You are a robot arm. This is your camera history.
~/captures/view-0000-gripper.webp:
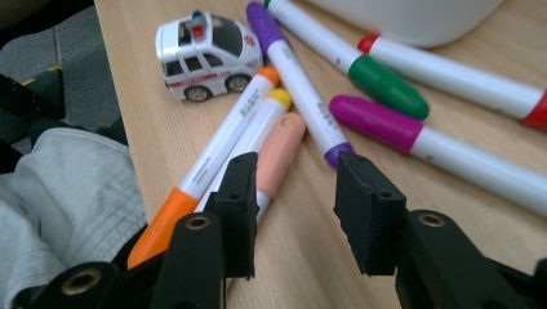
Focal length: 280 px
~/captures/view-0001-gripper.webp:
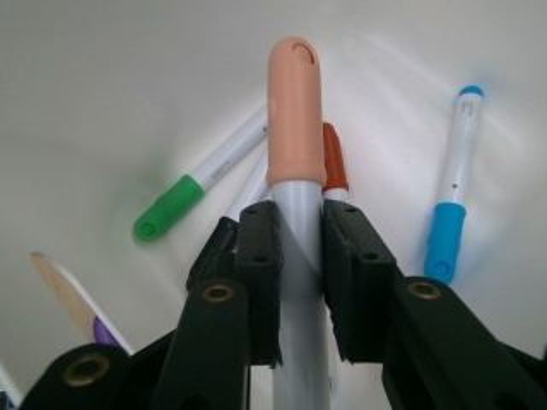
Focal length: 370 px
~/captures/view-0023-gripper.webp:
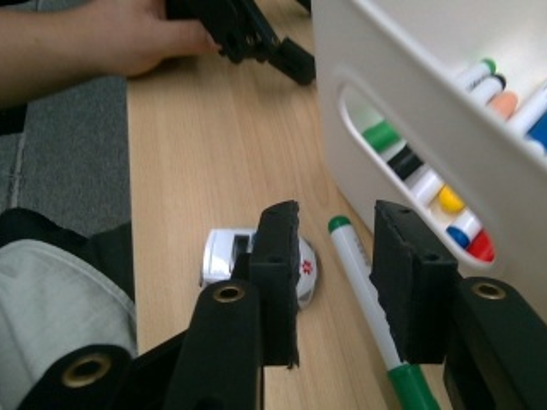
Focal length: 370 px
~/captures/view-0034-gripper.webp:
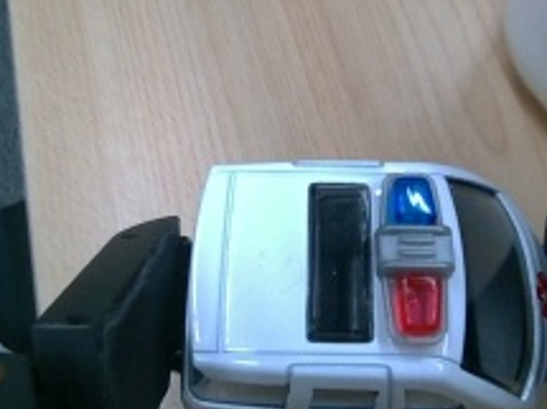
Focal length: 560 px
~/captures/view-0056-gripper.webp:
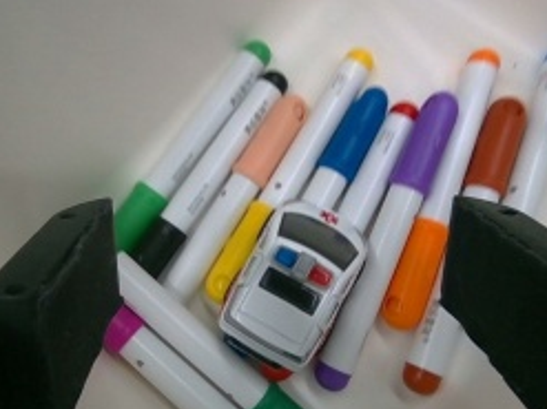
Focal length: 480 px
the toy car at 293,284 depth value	18.6 cm
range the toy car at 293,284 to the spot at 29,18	12.6 cm
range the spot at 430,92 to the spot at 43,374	22.0 cm
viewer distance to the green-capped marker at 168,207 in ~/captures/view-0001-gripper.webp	21.8 cm
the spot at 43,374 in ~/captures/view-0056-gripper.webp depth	6.6 cm
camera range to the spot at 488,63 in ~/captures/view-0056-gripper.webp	23.2 cm
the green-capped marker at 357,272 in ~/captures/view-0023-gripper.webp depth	20.5 cm
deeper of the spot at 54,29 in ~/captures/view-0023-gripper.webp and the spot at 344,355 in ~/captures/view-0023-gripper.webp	the spot at 54,29 in ~/captures/view-0023-gripper.webp
